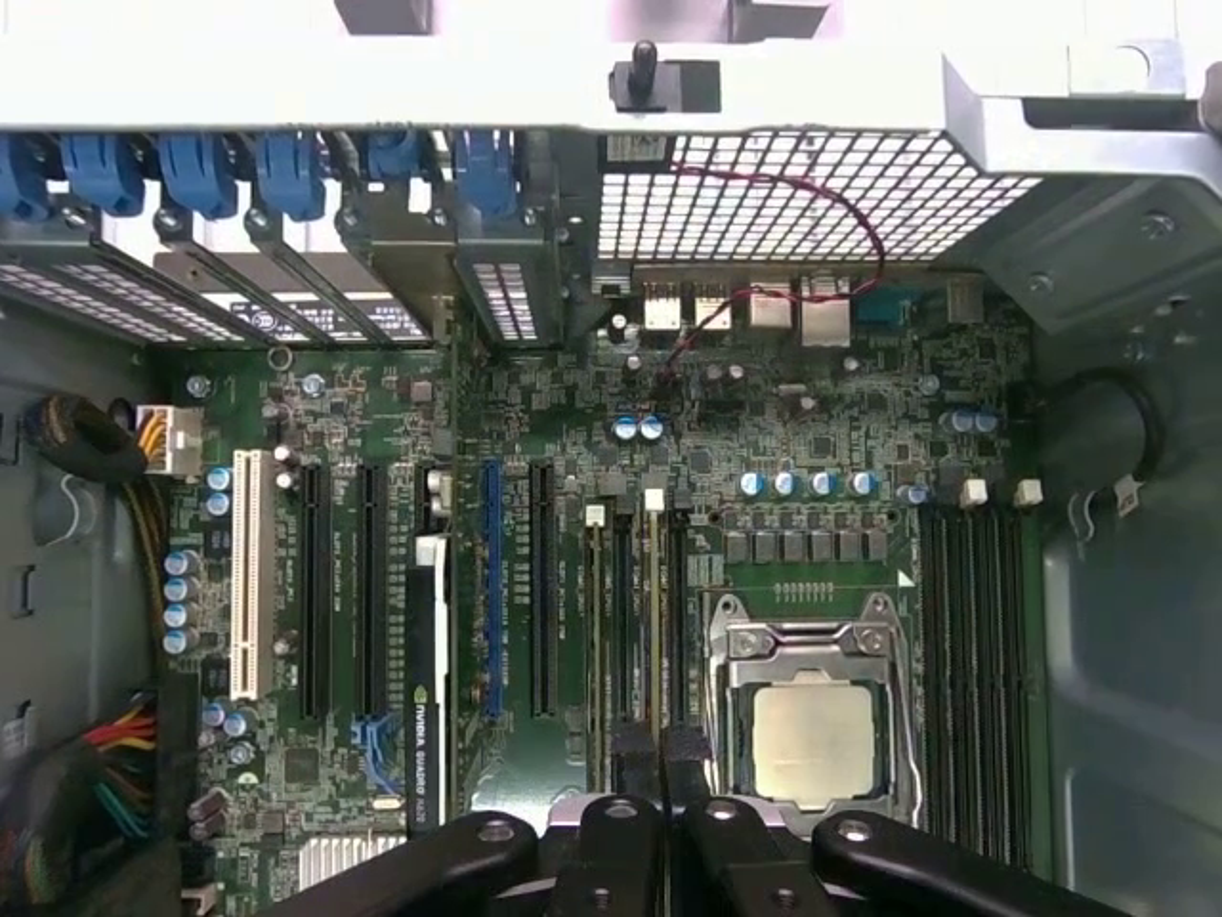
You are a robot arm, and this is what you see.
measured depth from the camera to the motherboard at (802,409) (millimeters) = 278
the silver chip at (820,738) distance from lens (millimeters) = 268
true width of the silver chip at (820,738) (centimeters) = 4.4
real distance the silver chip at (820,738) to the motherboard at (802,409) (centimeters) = 11.8
